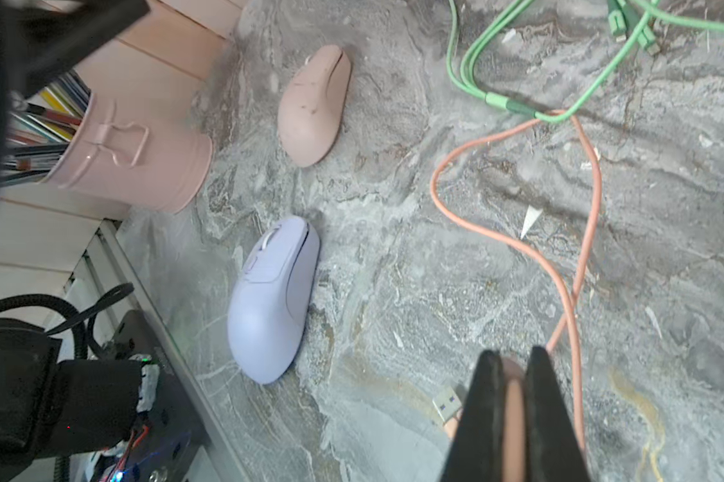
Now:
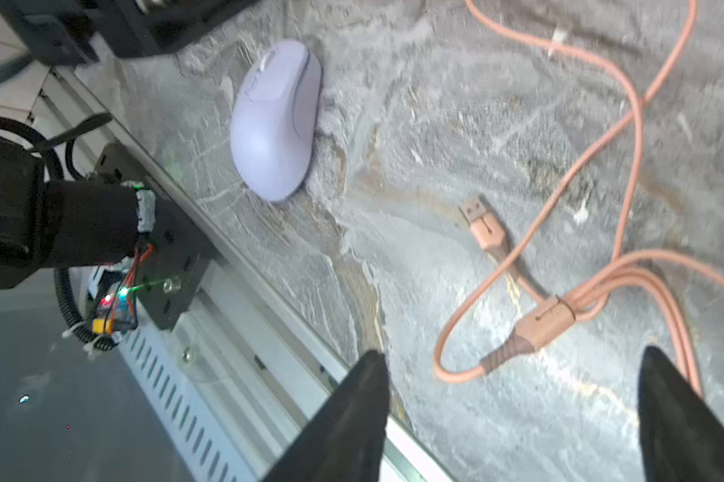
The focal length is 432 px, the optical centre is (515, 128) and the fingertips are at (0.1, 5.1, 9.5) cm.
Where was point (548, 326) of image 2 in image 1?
out of view
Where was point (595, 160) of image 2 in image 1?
[568, 356]
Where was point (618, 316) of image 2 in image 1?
out of view
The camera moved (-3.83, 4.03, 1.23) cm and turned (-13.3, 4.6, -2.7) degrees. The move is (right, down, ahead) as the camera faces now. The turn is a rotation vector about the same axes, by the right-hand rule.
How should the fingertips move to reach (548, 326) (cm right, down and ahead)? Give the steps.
Match in image 1: out of view, so can't triangulate
Depth: about 18.2 cm
Right of the camera: about 1.4 cm
Down from the camera: about 7.8 cm
From the fingertips = (right, down, depth) - fingertips = (1.4, 7.8, 18.2) - (0.1, 5.1, 9.5) = (1.3, 2.7, 8.7) cm
Between the fingers? no
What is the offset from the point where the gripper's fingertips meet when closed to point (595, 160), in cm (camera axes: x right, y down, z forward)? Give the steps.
Match in image 1: (568, 356)
Lens distortion: small, but non-square pixels can throw off triangulation
Depth: about 23.2 cm
Right of the camera = (x - centre x) * depth / focal length = (595 - 515) * 23.2 / 432 = 4.3 cm
Down from the camera = (y - centre y) * depth / focal length = (160 - 128) * 23.2 / 432 = 1.7 cm
From the fingertips = (right, down, depth) - fingertips = (4.3, 1.7, 23.2) - (0.1, 5.1, 9.5) = (4.2, -3.4, 13.7) cm
Between the fingers? no
